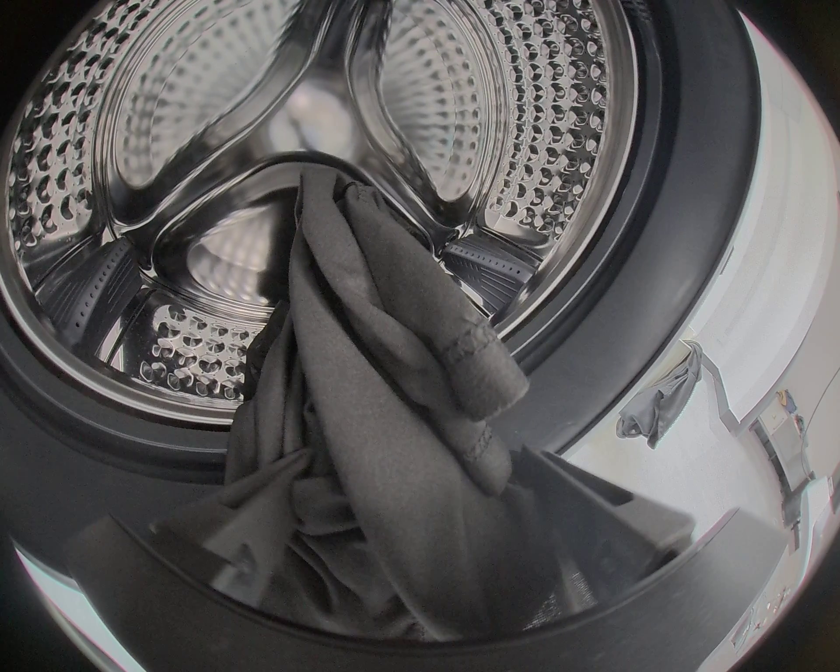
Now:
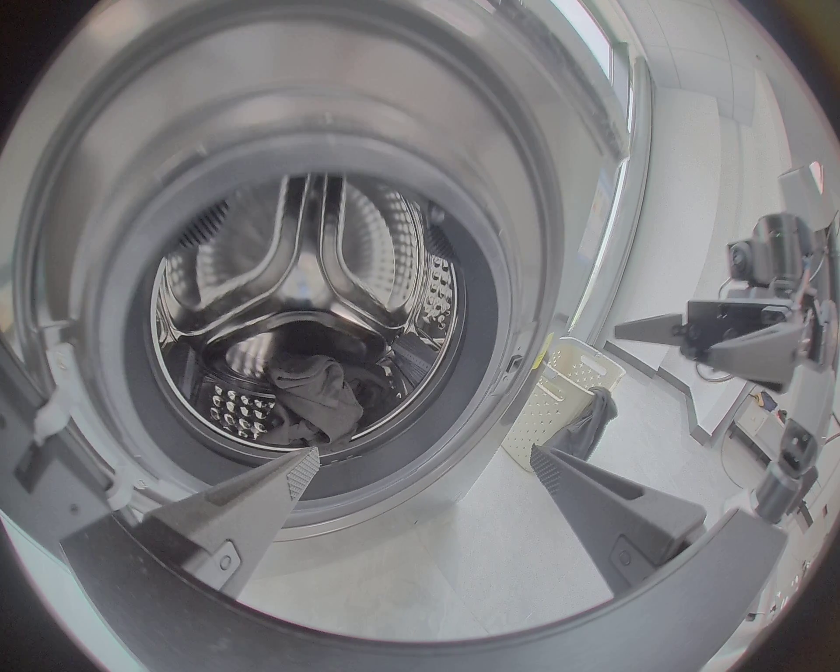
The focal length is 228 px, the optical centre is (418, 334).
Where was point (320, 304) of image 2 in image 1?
[342, 166]
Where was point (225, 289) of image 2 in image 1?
[185, 139]
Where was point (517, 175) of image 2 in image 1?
out of view
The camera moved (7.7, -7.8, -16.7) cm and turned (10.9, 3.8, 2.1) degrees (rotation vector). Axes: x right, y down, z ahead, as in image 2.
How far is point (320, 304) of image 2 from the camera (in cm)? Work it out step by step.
In image 1: (342, 166)
Lens distortion: too large to triangulate
Depth by eye ≈ 38.7 cm
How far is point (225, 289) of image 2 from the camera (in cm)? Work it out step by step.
In image 1: (185, 139)
Lens distortion: too large to triangulate
Depth by eye ≈ 29.0 cm
